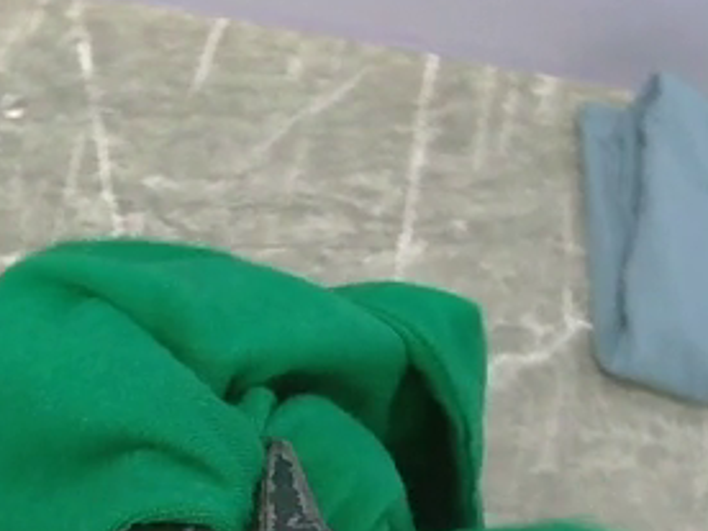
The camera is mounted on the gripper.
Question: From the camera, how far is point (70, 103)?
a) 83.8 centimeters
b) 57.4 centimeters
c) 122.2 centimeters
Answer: b) 57.4 centimeters

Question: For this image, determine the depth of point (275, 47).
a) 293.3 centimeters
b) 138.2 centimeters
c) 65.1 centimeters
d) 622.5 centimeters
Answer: c) 65.1 centimeters

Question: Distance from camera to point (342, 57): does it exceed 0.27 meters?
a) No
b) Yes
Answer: b) Yes

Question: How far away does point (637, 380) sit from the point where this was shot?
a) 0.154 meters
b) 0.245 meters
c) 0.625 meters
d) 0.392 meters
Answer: c) 0.625 meters

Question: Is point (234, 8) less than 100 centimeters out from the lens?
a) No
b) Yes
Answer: b) Yes

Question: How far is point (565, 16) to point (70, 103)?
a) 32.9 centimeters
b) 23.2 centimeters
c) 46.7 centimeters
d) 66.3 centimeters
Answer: a) 32.9 centimeters

